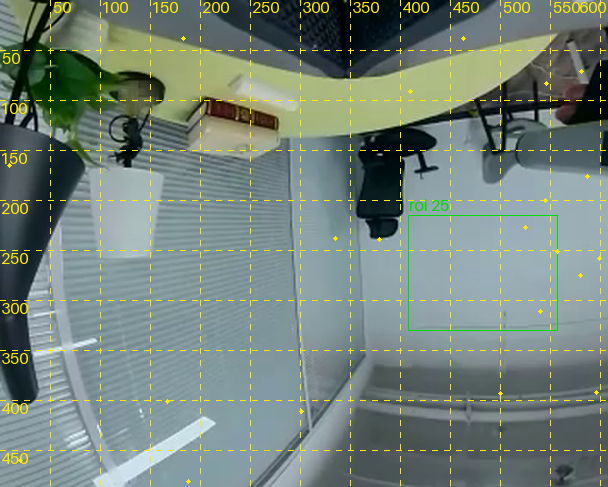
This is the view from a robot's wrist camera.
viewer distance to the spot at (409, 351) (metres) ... 2.51
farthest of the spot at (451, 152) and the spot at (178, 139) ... spot at (451, 152)
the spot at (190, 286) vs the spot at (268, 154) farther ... spot at (268, 154)
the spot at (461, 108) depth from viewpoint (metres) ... 1.90
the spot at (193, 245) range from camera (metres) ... 0.94
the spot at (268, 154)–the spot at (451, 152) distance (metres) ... 1.80
